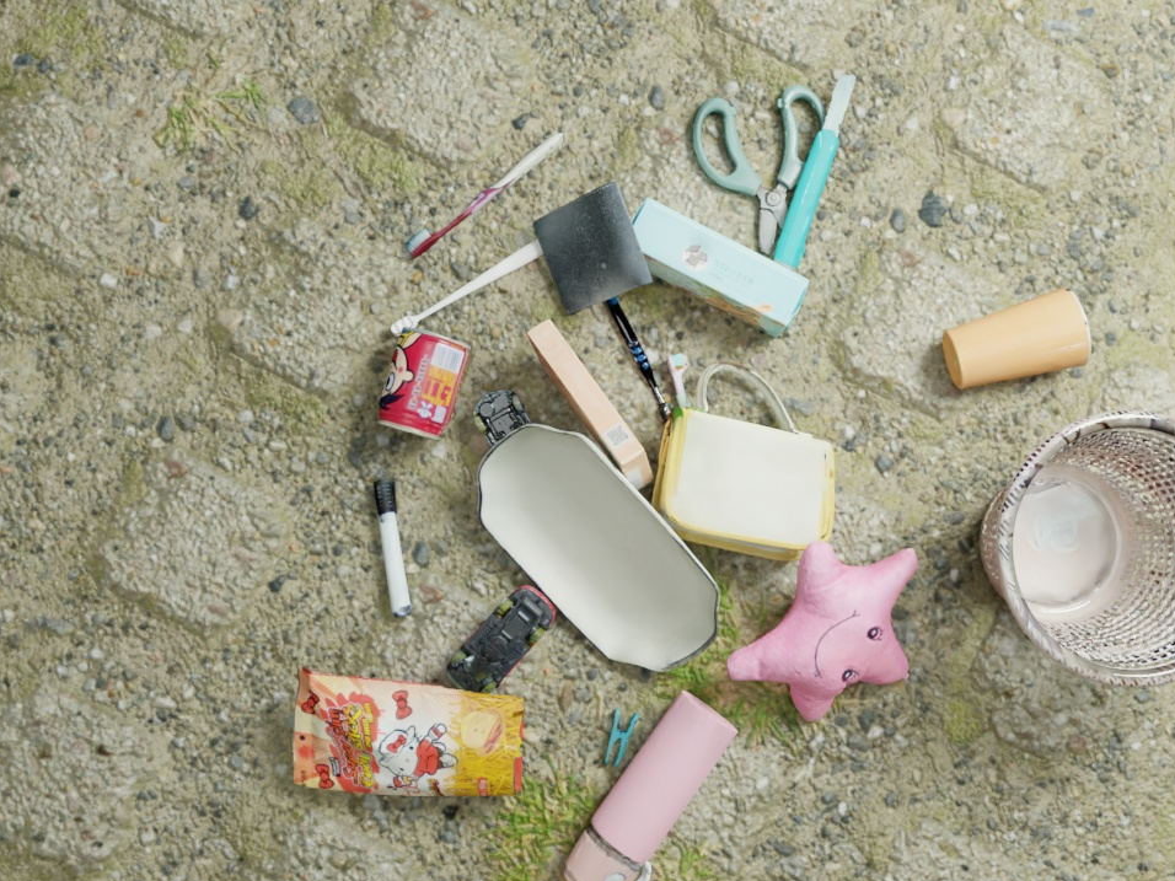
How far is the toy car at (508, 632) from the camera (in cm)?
104.8
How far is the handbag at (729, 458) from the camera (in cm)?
106.0
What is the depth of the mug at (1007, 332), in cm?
108.0
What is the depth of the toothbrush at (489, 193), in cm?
108.7
